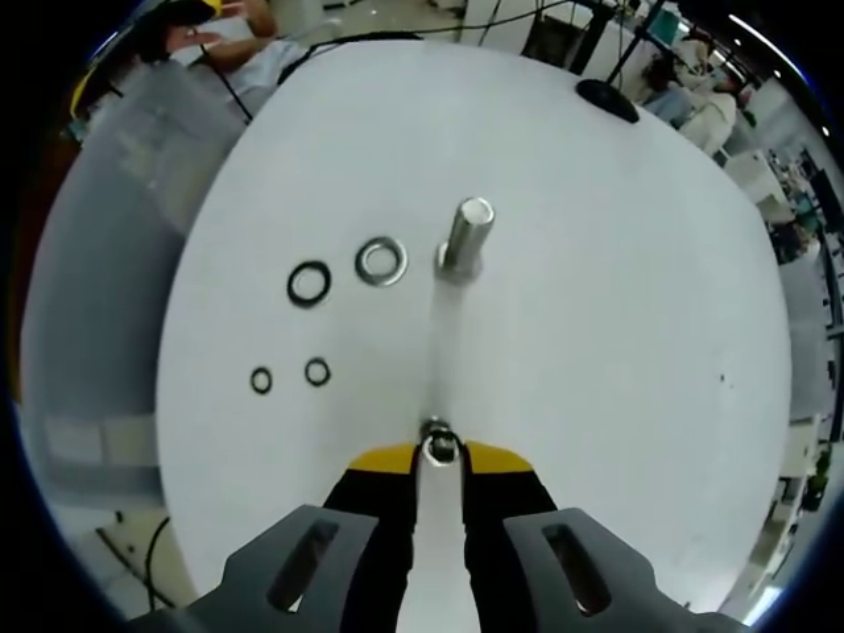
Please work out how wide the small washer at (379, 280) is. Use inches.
1.5
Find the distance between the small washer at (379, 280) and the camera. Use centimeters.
18.0
